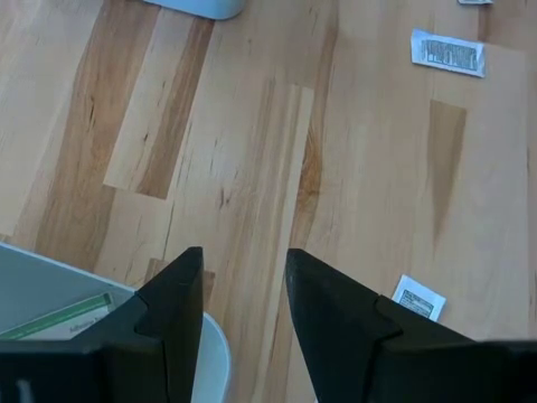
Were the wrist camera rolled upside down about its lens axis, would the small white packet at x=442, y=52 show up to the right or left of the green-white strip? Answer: Left.
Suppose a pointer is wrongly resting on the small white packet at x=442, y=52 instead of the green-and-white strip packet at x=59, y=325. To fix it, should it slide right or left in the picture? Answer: Left.
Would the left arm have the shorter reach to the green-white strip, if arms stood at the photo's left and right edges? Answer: Yes.
